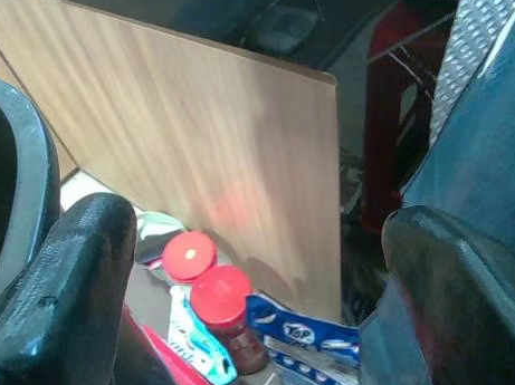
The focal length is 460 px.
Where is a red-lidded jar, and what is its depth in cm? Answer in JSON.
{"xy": [220, 290], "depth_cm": 81.4}
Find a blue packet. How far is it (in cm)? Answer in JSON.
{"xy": [312, 350], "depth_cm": 73.6}
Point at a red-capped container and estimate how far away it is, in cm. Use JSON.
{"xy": [190, 251], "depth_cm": 90.3}
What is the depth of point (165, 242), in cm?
103.0
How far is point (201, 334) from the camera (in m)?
0.836
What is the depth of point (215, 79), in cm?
53.2
